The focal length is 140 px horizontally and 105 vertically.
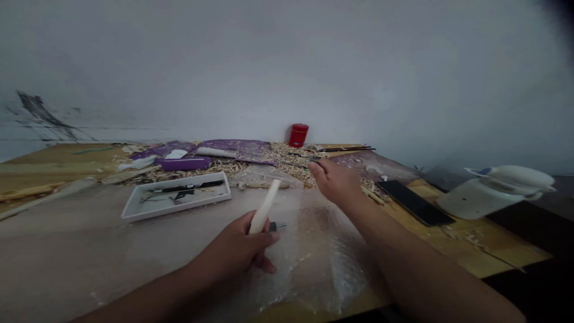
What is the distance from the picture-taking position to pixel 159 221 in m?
0.26

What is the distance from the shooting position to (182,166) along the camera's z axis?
37.1cm

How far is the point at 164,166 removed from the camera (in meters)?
0.36

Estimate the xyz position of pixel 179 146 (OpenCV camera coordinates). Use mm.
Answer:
(-384, -67, 523)

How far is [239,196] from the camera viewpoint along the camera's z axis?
1.085 ft

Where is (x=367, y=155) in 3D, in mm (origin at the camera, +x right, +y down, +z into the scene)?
(368, -29, 604)

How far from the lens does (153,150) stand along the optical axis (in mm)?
474

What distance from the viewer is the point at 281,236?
252 millimetres

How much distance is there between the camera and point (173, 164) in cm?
36.2

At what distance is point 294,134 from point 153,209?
512mm

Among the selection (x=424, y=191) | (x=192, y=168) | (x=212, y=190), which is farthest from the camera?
(x=424, y=191)

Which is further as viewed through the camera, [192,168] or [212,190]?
[192,168]

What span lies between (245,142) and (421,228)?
0.61 metres

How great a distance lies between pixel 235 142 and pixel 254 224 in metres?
0.47

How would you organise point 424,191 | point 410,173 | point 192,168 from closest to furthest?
point 192,168, point 424,191, point 410,173

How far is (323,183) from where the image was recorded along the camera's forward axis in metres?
0.23

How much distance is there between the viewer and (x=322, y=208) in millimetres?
313

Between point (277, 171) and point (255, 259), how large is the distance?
0.28 m

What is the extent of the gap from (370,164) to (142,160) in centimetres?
74.3

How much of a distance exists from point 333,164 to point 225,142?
18.36 inches

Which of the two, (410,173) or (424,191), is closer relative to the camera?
(424,191)

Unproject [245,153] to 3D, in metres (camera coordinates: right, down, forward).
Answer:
(-0.127, -0.032, 0.490)
